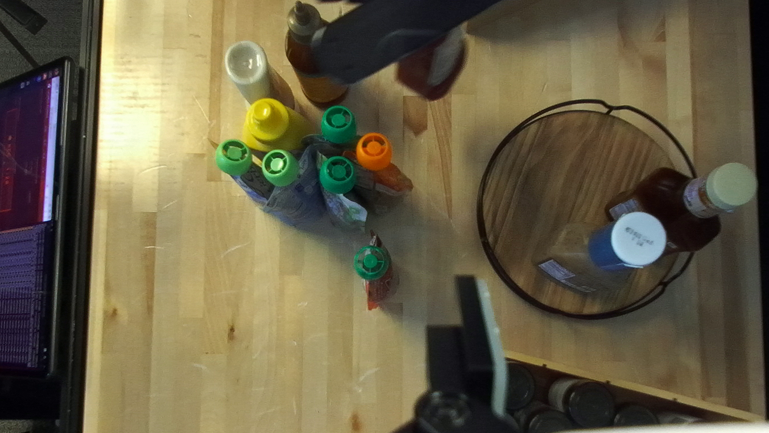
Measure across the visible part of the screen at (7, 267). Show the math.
Physical size ≈ 35.1 cm
Edge pixels: (1, 372), (19, 80)
Size in pixels = √((19 - 1)² + (372 - 80)²) = 293 px
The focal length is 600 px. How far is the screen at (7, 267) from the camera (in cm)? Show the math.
Depth = focal length · physical size / size in pixels = 600 · 35.1 / 293 = 71.9 cm
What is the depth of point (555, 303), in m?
0.661
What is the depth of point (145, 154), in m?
0.691
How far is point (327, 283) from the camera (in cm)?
68.1
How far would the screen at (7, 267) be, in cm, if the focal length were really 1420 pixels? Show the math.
Depth = focal length · physical size / size in pixels = 1420 · 35.1 / 293 = 170.1 cm
